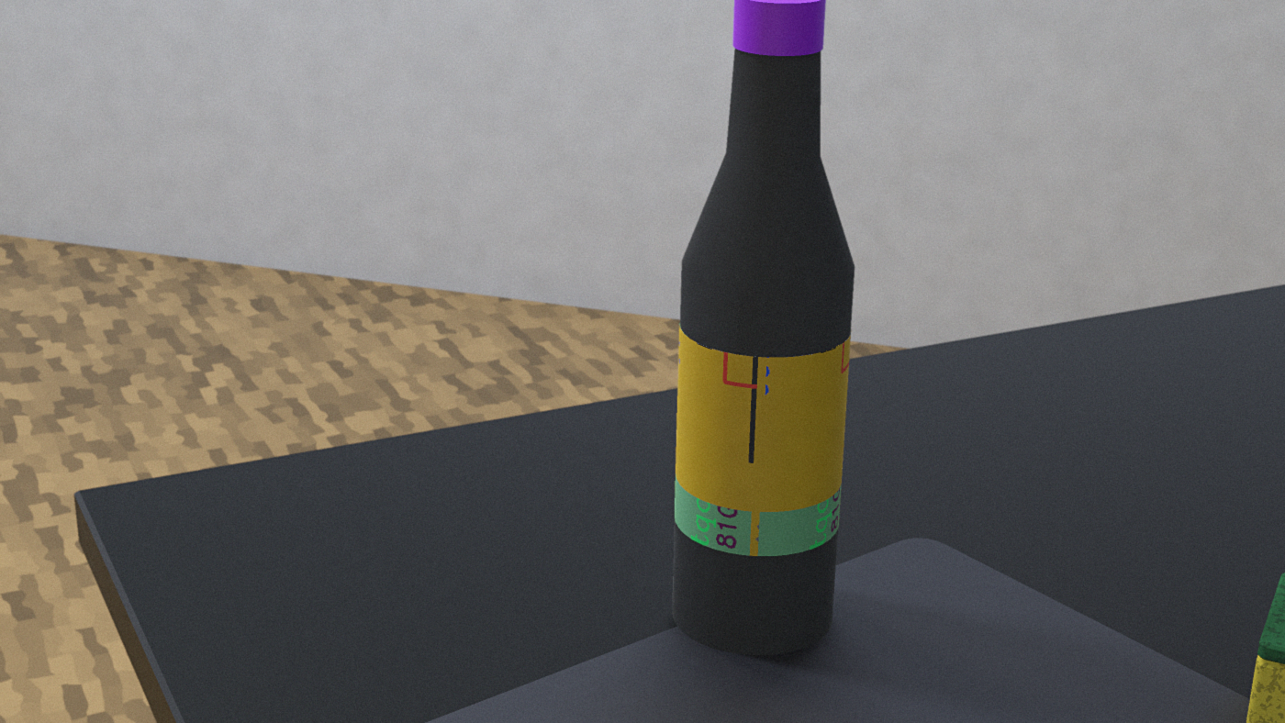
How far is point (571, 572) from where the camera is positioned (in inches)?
28.42

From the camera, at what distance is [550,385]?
3095mm

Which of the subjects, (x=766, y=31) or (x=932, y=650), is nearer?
(x=766, y=31)

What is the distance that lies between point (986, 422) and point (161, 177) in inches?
118.61

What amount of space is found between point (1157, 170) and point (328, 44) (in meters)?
1.51

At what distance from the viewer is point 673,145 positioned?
3.29 m

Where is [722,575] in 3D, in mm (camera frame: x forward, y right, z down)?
(651, 28, 76)

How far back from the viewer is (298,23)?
3.43 metres

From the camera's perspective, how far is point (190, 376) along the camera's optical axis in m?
3.10

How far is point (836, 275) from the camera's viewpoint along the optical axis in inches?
24.33

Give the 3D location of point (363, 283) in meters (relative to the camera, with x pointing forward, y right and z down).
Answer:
(3.557, -0.539, -0.150)

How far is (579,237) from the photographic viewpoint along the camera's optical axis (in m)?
3.41

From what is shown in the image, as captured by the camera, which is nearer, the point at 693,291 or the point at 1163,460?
the point at 693,291

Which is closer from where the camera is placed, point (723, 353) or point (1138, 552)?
point (723, 353)

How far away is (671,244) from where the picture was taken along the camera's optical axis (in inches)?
132.16

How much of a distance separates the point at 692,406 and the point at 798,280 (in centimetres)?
6.2
